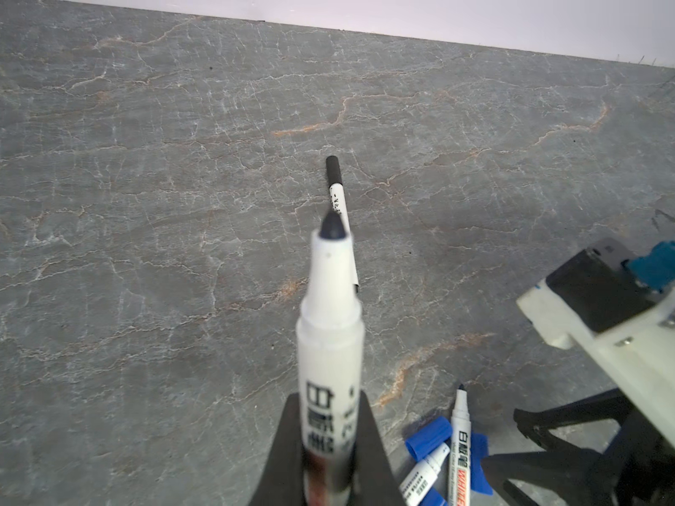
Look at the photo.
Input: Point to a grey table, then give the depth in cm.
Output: (x=85, y=219), 23 centimeters
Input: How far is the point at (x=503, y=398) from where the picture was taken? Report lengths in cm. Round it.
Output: 24 centimeters
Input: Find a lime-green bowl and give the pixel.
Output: no lime-green bowl in view
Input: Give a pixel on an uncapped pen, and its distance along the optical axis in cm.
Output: (x=330, y=324), 5 centimeters
